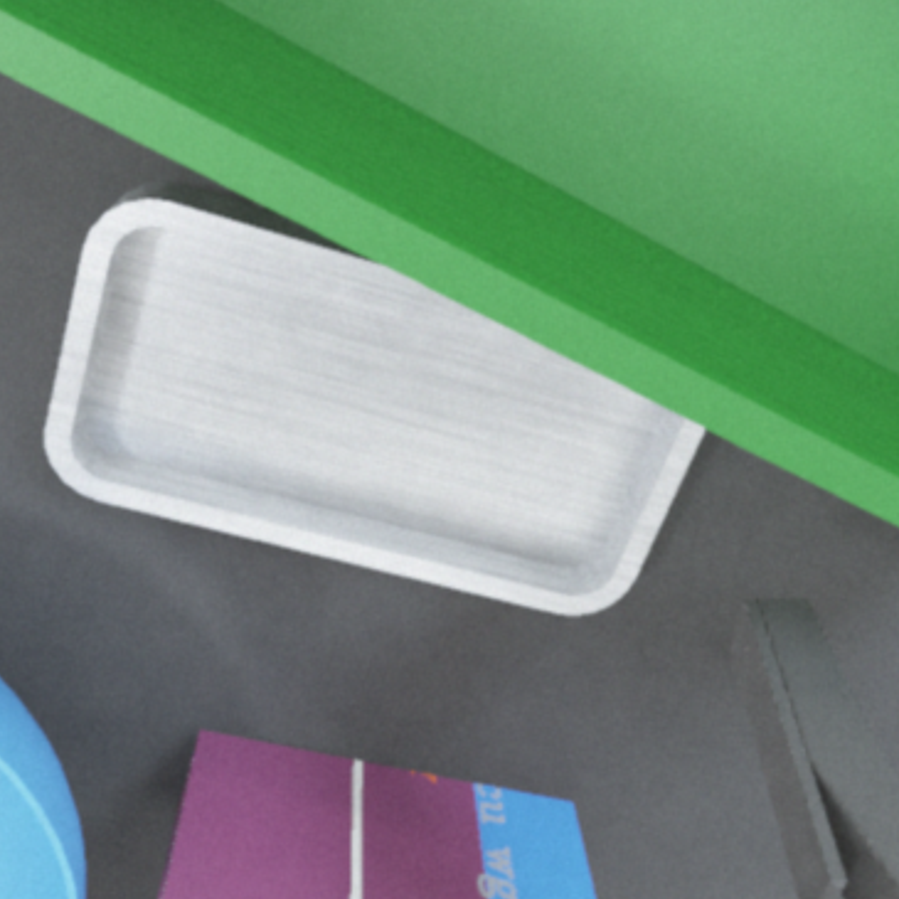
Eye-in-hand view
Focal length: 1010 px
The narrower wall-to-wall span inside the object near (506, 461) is 4 cm.
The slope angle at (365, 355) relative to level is 0°.
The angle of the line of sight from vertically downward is 28°.
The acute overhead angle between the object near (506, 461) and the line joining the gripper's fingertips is 18°.
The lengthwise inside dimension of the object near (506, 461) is 9 cm.
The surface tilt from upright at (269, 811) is 0°.
